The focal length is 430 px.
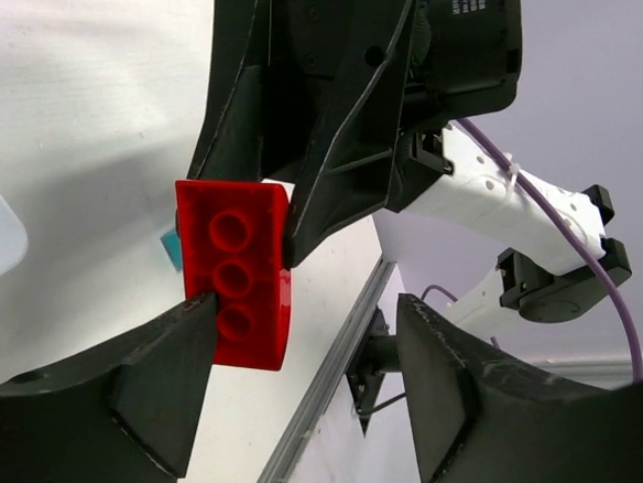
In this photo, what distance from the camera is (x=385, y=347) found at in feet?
2.32

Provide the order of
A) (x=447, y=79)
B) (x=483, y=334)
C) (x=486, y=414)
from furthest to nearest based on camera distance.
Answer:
(x=483, y=334)
(x=447, y=79)
(x=486, y=414)

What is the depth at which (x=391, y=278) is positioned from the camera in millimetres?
906

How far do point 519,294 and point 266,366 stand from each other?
1.222 feet

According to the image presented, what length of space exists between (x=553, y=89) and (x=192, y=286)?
0.79m

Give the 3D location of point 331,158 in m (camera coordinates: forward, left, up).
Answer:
(0.151, -0.004, 0.029)

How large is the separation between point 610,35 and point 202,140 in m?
0.78

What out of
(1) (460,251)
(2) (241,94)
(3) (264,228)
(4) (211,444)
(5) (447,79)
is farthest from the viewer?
(1) (460,251)

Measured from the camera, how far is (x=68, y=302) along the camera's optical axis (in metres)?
0.28

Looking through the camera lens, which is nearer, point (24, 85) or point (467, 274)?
point (24, 85)

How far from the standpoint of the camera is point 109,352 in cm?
9.0

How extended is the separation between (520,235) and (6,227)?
0.37 meters

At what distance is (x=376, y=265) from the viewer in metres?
0.88

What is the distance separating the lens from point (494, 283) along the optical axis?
1.621ft

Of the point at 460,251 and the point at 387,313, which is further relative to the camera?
the point at 460,251

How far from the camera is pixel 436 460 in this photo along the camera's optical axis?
88 mm

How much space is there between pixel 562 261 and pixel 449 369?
0.36 metres

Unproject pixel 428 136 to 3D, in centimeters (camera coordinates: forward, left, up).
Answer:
(32.3, -8.0, 7.8)

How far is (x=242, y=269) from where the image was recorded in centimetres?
13.7

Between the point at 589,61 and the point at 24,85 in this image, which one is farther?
the point at 589,61

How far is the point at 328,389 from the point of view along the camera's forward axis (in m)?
0.58

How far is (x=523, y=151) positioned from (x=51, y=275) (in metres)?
0.77

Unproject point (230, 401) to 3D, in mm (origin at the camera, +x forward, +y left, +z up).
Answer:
(407, 87, -153)
